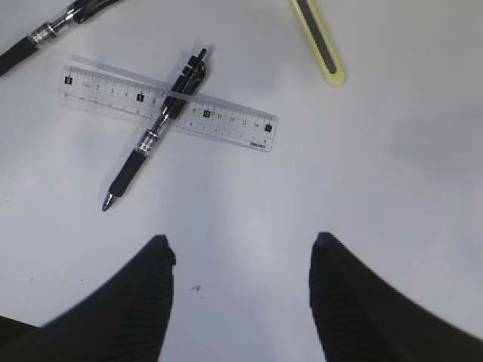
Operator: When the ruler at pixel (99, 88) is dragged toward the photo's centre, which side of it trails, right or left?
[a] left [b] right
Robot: [a] left
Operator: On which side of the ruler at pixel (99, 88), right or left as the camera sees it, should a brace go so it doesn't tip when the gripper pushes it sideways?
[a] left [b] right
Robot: [a] left
